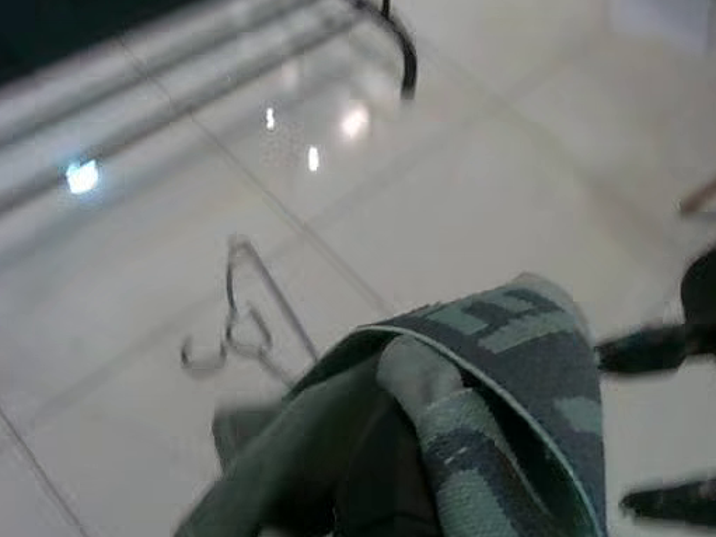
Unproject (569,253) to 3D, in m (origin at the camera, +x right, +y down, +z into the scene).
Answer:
(0.406, -0.030, 1.051)

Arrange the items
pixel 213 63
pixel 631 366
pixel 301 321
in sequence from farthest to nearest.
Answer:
1. pixel 213 63
2. pixel 301 321
3. pixel 631 366

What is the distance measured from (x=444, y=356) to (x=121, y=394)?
884 millimetres

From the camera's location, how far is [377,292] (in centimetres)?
97.8

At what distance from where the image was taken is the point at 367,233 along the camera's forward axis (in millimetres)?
1031

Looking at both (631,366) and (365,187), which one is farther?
(365,187)

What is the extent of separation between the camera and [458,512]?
67 mm

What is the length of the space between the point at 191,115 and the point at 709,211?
1078 mm

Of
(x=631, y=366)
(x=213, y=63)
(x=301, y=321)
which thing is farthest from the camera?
(x=213, y=63)

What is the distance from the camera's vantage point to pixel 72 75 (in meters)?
1.136

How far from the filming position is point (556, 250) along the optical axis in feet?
3.451

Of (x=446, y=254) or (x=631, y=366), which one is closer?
(x=631, y=366)

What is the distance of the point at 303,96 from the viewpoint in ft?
3.820

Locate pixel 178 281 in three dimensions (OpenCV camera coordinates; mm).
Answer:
(-296, 21, 959)

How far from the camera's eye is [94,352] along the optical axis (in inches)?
35.39

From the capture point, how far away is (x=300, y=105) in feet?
3.781

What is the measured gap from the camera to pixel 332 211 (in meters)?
1.046

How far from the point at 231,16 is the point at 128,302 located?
2.247ft

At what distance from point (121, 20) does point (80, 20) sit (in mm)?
76

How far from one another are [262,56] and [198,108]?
191 mm

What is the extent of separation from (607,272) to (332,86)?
67.1 centimetres

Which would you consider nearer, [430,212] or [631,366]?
[631,366]

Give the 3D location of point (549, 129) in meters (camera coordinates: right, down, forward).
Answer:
(0.416, -0.300, 1.192)
